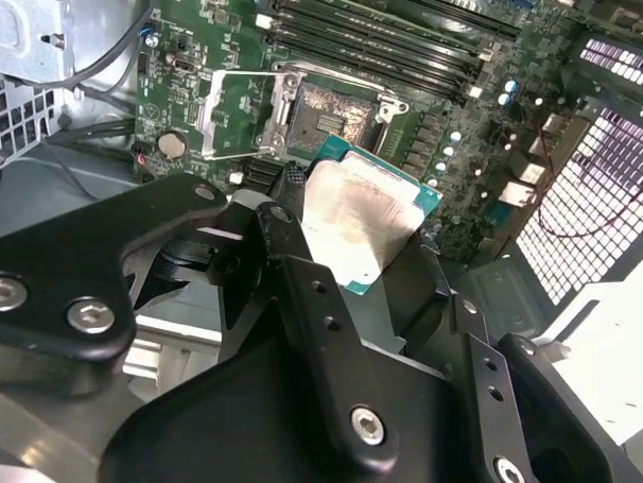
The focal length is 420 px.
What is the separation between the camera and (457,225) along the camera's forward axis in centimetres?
36.7

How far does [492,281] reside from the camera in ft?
1.03

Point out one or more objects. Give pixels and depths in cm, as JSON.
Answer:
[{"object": "cpu cover", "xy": [236, 118], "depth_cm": 31.8}]

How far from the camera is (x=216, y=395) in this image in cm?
6.4

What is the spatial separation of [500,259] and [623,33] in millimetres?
168

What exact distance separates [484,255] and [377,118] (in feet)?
0.48

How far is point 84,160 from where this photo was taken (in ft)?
1.14

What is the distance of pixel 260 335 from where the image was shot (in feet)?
0.30

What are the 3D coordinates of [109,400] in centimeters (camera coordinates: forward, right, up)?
(6.1, -3.1, -2.3)

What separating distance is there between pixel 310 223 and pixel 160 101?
0.740 ft

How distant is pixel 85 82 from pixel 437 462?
14.02 inches

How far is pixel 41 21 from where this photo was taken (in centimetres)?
20.8

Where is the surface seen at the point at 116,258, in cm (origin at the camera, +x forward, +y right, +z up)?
(7.2, -3.5, -0.3)

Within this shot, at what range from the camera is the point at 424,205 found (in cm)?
14.2

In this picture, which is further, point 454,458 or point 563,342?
point 563,342

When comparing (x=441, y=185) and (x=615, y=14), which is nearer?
(x=615, y=14)

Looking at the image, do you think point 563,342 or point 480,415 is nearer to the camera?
point 480,415

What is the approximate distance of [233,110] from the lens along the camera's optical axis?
1.032 ft
